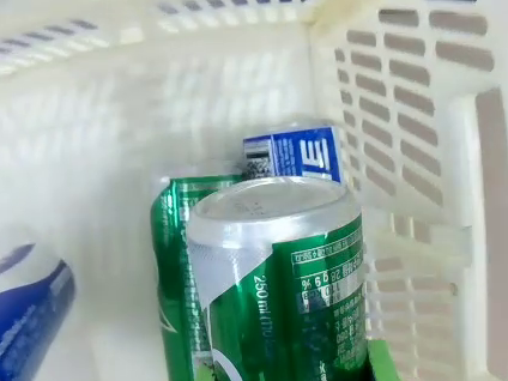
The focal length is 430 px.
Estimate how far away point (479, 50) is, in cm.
11.9
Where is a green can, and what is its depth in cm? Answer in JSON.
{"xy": [283, 346], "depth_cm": 10.9}
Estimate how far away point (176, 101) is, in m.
0.237
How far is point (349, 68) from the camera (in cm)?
21.0
